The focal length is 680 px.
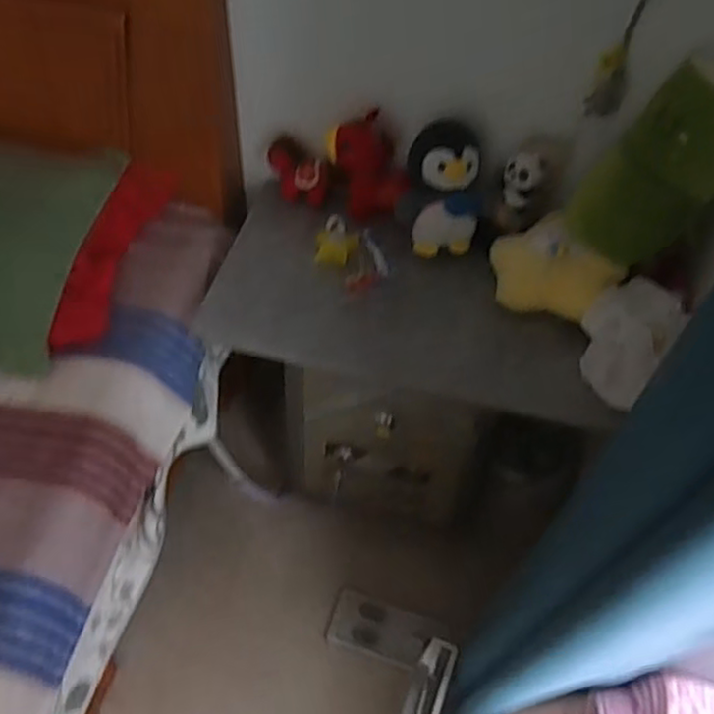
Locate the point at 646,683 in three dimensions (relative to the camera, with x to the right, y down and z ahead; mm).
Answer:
(388, 438, 909)

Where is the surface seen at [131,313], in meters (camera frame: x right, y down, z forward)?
(-0.378, -0.072, 1.138)

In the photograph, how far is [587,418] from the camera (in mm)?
1063

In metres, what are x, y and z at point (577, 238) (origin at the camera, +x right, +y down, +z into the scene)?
(0.371, -0.199, 1.172)

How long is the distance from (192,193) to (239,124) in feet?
0.521

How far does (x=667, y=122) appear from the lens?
1009 millimetres

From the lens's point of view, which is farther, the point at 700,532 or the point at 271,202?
the point at 271,202

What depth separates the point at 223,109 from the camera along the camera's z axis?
1243mm

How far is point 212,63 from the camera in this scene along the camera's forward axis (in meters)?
1.176

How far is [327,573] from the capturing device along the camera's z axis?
1397mm

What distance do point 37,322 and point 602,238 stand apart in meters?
0.925

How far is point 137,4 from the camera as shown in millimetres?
1093

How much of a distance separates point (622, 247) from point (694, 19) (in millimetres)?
331

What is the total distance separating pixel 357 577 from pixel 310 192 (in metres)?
0.778

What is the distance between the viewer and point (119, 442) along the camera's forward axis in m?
1.013

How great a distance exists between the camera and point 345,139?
47.73 inches

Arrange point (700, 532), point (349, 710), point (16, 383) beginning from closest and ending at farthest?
point (700, 532) → point (16, 383) → point (349, 710)

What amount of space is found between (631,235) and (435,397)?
40.6 centimetres

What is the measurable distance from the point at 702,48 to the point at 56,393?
1092 mm

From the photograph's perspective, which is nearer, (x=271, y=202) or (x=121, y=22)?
(x=121, y=22)

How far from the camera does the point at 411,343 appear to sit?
1.167 meters

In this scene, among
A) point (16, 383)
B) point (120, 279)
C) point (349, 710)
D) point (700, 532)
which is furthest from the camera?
point (349, 710)

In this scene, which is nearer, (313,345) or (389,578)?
(313,345)
